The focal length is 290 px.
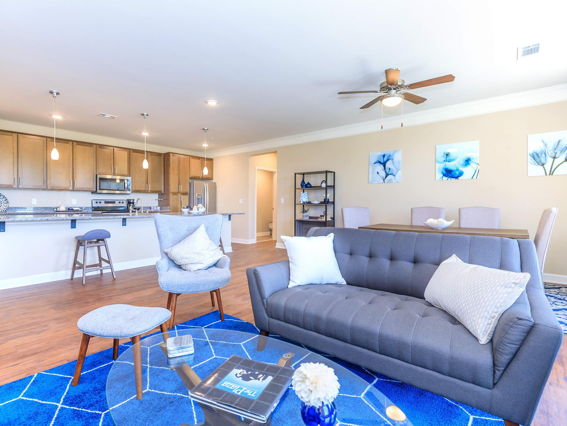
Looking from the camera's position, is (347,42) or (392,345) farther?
(347,42)

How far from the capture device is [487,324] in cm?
136

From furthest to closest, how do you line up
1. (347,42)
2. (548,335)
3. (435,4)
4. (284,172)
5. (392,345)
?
1. (284,172)
2. (347,42)
3. (435,4)
4. (392,345)
5. (548,335)

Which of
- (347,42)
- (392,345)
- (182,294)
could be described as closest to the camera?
(392,345)

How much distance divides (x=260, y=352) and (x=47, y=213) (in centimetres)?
610

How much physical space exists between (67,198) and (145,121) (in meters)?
2.67

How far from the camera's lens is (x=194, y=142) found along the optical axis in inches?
280

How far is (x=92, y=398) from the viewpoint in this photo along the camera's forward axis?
1.56m

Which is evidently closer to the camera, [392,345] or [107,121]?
[392,345]

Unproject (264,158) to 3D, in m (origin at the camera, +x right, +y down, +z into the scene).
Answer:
(-0.52, -1.52, 8.15)

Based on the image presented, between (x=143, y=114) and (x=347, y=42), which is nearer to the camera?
(x=347, y=42)

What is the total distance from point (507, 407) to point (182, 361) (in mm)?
1420

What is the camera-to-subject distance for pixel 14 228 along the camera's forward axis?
360cm

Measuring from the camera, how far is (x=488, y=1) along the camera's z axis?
2.22 m

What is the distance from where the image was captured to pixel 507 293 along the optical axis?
1370mm

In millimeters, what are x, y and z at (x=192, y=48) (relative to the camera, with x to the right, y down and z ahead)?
(-892, -1610, 2844)

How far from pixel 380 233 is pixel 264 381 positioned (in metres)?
1.61

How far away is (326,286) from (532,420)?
4.15 ft

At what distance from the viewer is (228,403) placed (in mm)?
1006

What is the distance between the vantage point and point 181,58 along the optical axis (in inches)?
120

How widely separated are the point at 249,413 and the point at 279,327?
1046mm

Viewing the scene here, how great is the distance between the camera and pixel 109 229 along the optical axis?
4427 mm

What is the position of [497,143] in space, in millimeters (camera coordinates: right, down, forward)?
(3097, -1001, 4236)
